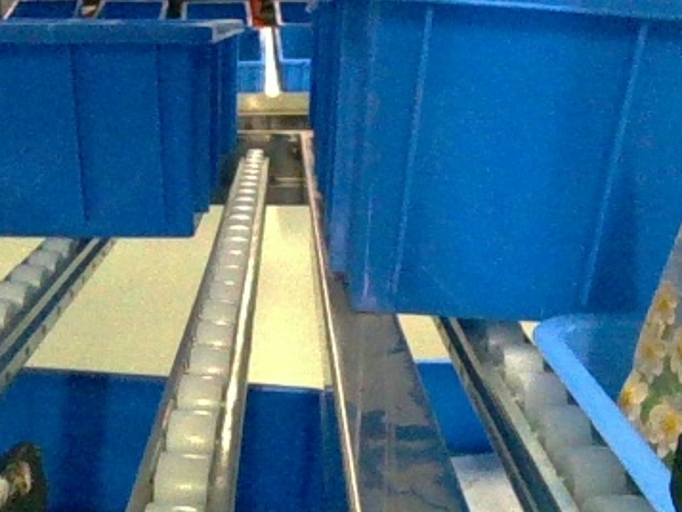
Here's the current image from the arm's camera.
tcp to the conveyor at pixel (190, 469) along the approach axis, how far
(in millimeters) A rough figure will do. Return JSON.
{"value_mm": 167}

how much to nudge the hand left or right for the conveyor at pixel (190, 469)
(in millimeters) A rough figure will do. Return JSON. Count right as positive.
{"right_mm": -56}

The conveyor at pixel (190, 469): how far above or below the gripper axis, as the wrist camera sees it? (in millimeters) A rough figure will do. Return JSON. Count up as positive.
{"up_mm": -160}

